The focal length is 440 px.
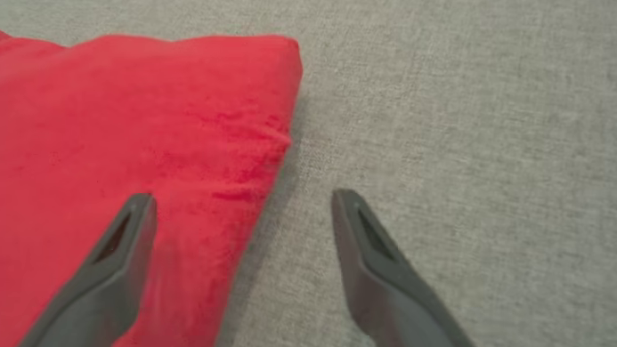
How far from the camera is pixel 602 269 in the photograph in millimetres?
126

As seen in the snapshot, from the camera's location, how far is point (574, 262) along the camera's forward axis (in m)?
0.127

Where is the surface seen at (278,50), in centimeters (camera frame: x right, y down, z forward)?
(-1.0, -4.1, 14.7)

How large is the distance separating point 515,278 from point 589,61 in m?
0.092

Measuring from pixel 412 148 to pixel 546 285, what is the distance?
0.054 m

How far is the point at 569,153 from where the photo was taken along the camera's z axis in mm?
148

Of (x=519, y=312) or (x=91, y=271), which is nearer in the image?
(x=91, y=271)

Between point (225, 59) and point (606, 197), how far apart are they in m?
0.119

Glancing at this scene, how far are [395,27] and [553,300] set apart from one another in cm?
12.2

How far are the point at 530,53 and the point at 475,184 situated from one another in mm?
65

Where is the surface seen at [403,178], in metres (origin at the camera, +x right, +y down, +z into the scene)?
(0.030, 0.002, 0.147)

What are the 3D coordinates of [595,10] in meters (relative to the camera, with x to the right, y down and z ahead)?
(0.111, -0.064, 0.190)

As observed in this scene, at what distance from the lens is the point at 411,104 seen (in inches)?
6.54

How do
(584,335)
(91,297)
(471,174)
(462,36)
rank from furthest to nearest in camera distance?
1. (462,36)
2. (471,174)
3. (584,335)
4. (91,297)

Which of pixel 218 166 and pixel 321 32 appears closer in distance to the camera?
pixel 218 166

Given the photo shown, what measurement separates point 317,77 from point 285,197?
5.8cm

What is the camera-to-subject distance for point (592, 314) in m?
0.119

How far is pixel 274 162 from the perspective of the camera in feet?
0.437

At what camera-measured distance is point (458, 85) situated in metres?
0.169

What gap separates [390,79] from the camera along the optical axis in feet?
0.573

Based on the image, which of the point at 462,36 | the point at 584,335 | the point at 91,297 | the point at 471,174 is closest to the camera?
the point at 91,297

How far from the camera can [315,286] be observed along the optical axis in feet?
0.424

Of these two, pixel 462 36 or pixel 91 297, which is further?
pixel 462 36
